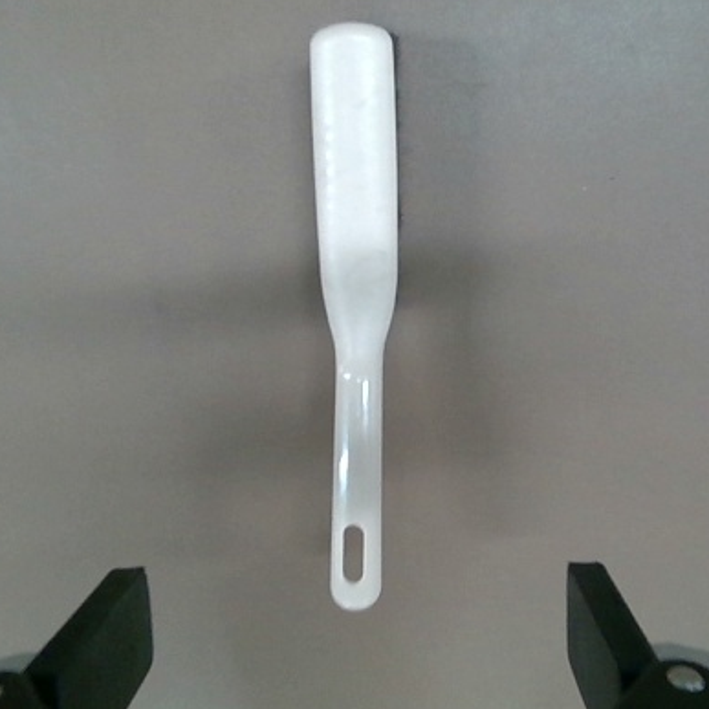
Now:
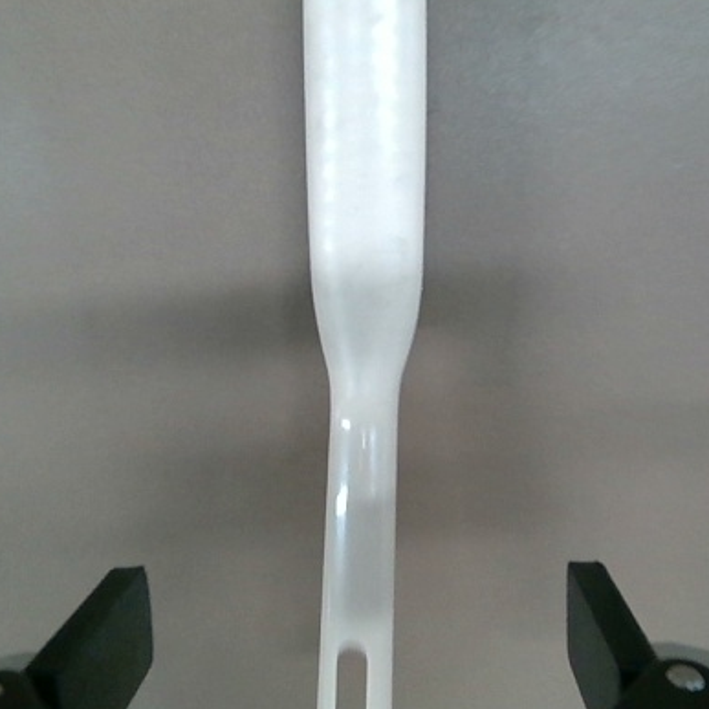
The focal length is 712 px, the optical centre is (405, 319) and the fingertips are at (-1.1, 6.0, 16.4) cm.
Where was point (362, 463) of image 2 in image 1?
[358, 402]
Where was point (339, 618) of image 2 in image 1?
[345, 509]
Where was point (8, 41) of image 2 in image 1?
[97, 106]
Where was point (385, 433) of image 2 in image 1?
[374, 381]
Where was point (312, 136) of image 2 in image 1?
[319, 180]
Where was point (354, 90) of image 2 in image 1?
[346, 151]
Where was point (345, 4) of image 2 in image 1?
[338, 94]
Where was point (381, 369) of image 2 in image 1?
[371, 339]
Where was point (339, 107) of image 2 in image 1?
[337, 163]
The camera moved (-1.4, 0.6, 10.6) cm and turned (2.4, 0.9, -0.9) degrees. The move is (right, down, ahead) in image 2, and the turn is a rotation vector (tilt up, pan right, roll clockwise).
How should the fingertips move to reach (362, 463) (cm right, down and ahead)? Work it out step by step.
In image 1: (358, 402)
Lens distortion: small
Without the rotation = (358, 402) rotated by (-2.4, -0.9, 0.9) degrees = (345, 432)
Parallax in y = 432 - 463 = -31 px
Pixels from centre = 432 - 319 = 113 px
Depth = (focal length * move down - pixels from centre * move ahead) / parallax = (712 * 0.6 - 113 * 10.6) / (-31) = (427.2 - 1197.8) / (-31) = -770.6 / (-31) = 24.9 cm
Right of the camera = (x - centre x) * depth / focal length = (362 - 405) * 24.9 / 712 = -1.5 cm
Down from the camera = (y - centre y) * depth / focal length = (463 - 319) * 24.9 / 712 = 5.0 cm
Offset = (right, down, depth) - fingertips = (-1.5, 5.0, 24.9) - (-1.1, 6.0, 16.4) = (-0.4, -1.0, 8.5) cm
Would closing now pinch that exact spot? no
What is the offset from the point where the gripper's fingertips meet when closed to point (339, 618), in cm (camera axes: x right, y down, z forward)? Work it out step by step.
In image 1: (345, 509)
Lens distortion: small
Without the rotation = (345, 509) rotated by (-2.4, -0.9, 0.9) degrees = (330, 541)
Parallax in y = 541 - 618 = -77 px
Pixels from centre = 541 - 319 = 222 px
Depth = (focal length * move down - pixels from centre * move ahead) / parallax = (712 * 0.6 - 222 * 10.6) / (-77) = (427.2 - 2353.2) / (-77) = -1926 / (-77) = 25.0 cm
Right of the camera = (x - centre x) * depth / focal length = (339 - 405) * 25.0 / 712 = -2.3 cm
Down from the camera = (y - centre y) * depth / focal length = (618 - 319) * 25.0 / 712 = 10.5 cm
Offset = (right, down, depth) - fingertips = (-2.3, 10.5, 25.0) - (-1.1, 6.0, 16.4) = (-1.2, 4.5, 8.6) cm
Would closing now pinch that exact spot? no
